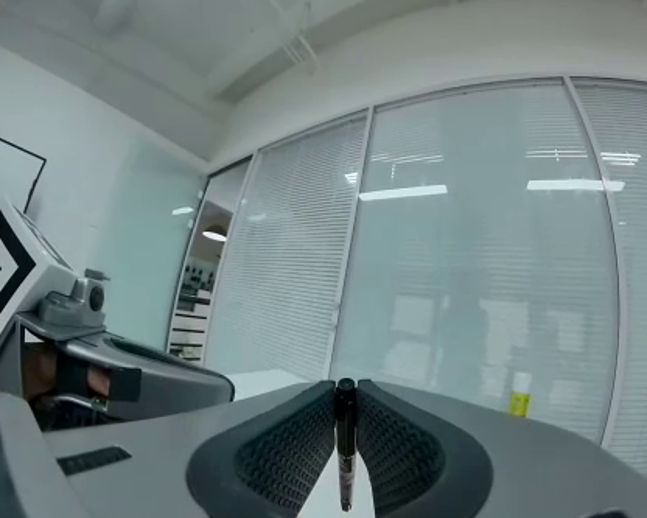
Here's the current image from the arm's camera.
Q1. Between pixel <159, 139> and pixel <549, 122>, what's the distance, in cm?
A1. 302.0 cm

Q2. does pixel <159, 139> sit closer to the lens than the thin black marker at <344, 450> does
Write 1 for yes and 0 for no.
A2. 0

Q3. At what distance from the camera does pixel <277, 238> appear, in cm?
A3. 140.6 cm

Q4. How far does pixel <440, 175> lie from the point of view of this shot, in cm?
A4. 90.7 cm

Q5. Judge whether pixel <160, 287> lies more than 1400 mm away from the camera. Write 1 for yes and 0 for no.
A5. 1

